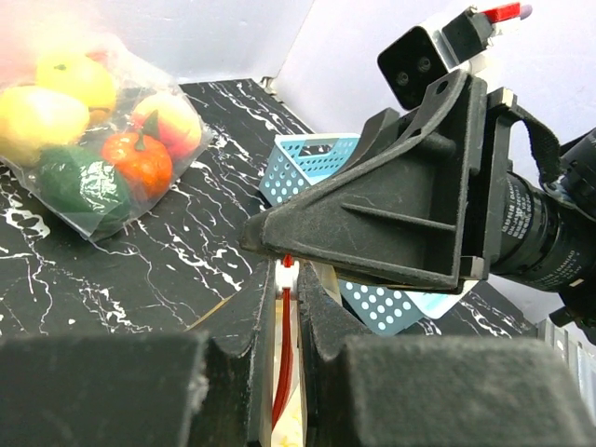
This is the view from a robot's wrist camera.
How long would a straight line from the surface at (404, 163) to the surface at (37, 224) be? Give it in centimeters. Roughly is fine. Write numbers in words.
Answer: thirty-three centimetres
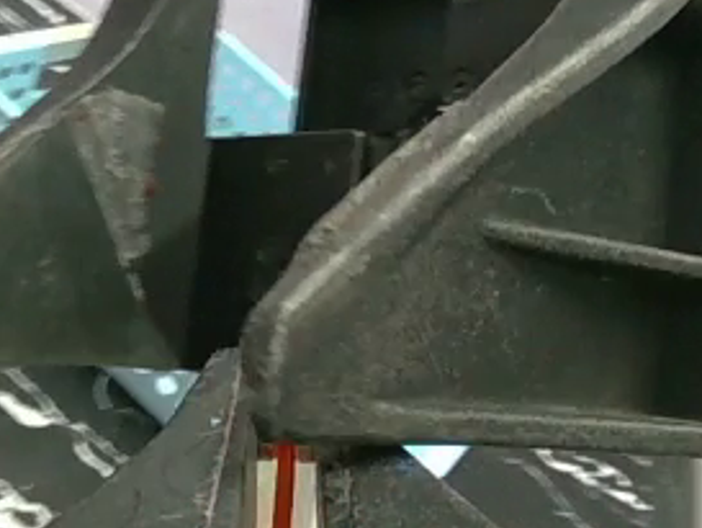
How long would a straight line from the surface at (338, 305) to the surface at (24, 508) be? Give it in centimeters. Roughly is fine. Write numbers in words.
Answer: thirty-five centimetres
